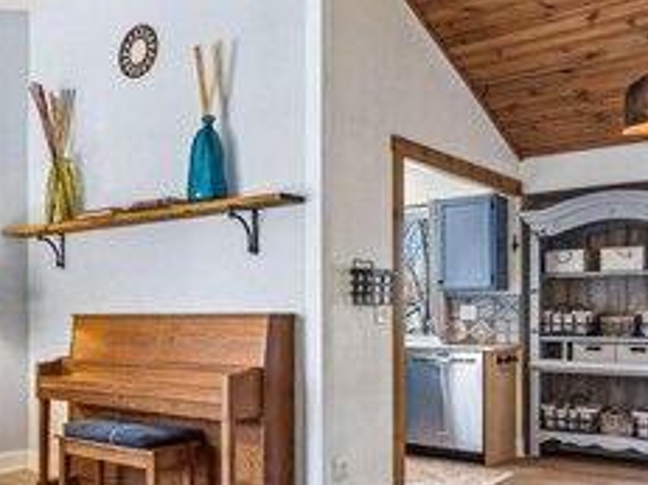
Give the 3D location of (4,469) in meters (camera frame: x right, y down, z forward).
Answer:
(-2.09, 1.50, 4.50)

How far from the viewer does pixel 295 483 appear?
12.0 feet

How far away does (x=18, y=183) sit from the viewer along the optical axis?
4814 mm

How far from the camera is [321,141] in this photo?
12.3 ft

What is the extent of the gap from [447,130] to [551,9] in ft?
2.70

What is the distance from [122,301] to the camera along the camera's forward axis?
4330 millimetres

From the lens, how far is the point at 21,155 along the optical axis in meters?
4.85

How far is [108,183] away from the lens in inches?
175

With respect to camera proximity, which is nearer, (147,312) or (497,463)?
(147,312)

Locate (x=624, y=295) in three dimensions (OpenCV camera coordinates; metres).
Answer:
(2.15, 0.46, 6.61)

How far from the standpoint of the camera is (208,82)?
412 centimetres

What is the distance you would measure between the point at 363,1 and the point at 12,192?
243cm

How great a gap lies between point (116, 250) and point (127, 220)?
0.37 metres

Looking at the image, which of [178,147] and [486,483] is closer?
[178,147]

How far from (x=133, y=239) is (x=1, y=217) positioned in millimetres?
1087

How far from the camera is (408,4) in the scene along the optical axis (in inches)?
192

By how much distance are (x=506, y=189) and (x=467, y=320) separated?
1271mm

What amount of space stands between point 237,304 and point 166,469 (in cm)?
93

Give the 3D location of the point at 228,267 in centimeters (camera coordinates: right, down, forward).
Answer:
(-52, 14, 399)

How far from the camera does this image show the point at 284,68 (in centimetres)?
391

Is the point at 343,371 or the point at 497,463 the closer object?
the point at 343,371
